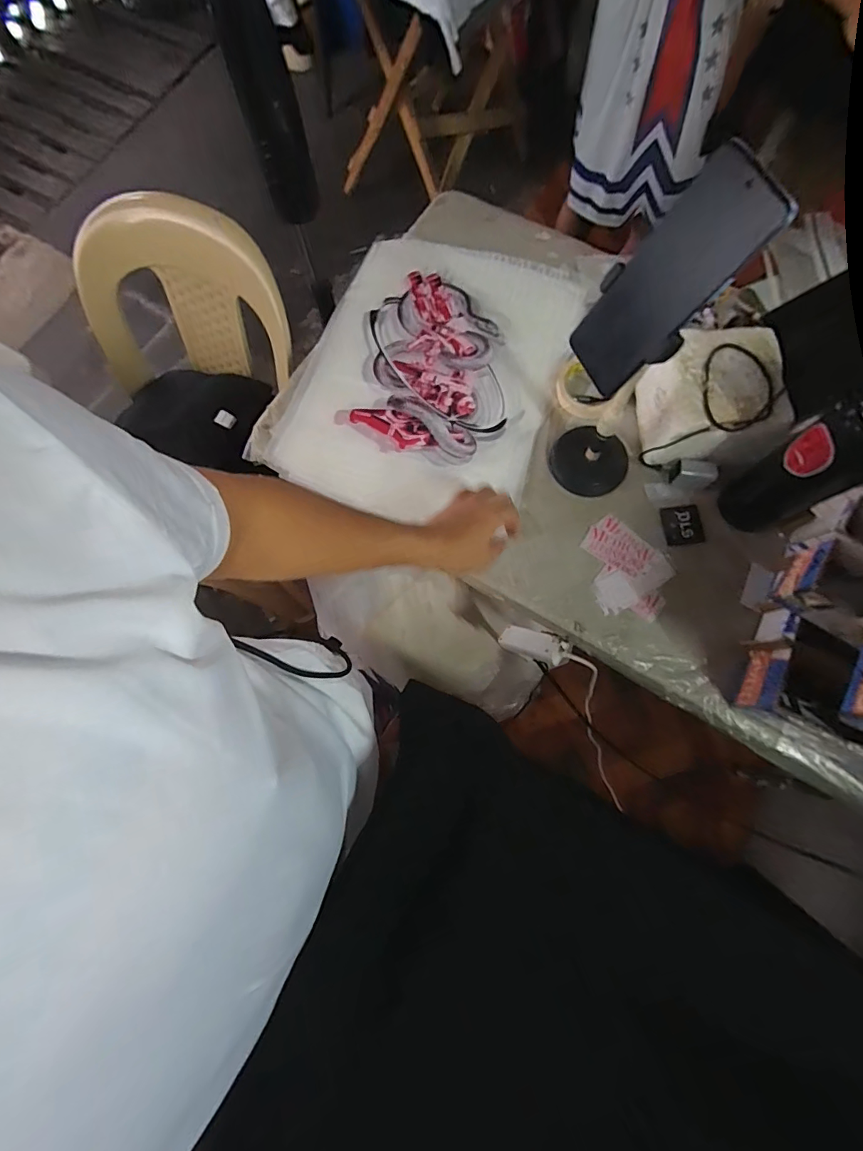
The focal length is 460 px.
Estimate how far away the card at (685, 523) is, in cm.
63.4
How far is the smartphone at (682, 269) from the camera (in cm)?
35.9
